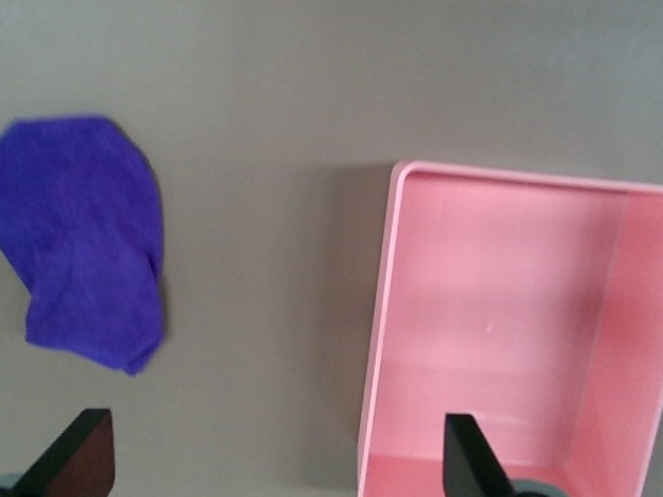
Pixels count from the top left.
| camera depth of the point at (254, 278) (cm) | 53.4 |
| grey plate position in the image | Grey plate not visible. |
| pixel of the cloth | (79, 241) |
